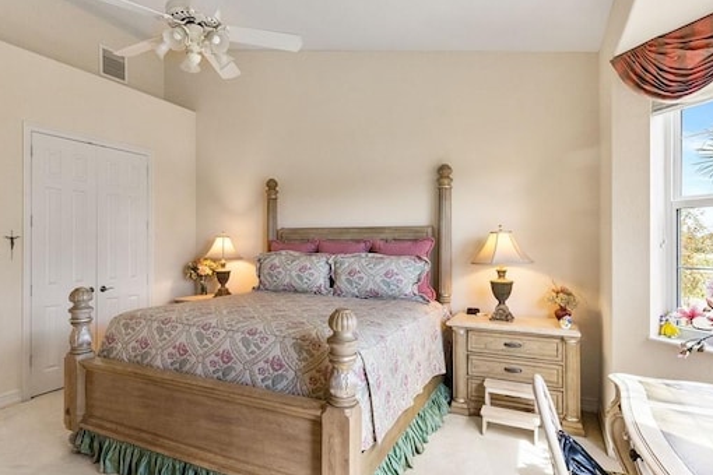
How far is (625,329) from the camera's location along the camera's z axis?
9.35ft

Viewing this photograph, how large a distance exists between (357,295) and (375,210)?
1018mm

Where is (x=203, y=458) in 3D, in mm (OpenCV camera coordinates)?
(-759, 1094, 2047)

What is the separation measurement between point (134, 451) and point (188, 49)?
221 centimetres

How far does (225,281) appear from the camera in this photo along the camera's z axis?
4354 mm

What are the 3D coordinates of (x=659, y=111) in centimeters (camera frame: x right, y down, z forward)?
(190, -80, 280)

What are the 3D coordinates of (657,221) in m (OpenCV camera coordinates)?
(1.91, -0.10, 2.83)

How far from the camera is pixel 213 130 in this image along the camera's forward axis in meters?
4.82

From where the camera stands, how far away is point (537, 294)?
3.67 m

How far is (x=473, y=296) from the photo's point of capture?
3.85 metres

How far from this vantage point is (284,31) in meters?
3.83

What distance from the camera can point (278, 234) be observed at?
4.37 meters

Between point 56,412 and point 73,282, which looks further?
point 73,282

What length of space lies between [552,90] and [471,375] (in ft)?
7.99

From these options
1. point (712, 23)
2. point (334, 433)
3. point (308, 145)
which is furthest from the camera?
point (308, 145)

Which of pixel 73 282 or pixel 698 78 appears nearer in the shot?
pixel 698 78

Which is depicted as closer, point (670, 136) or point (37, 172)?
point (670, 136)

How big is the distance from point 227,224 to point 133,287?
3.88 feet

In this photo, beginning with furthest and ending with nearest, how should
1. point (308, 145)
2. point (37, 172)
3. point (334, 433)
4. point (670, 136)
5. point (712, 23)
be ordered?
point (308, 145) → point (37, 172) → point (670, 136) → point (712, 23) → point (334, 433)

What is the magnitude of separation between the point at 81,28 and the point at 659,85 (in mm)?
4909

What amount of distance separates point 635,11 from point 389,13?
171 centimetres

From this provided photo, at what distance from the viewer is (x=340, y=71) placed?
13.9 ft

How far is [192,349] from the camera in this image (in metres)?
2.20
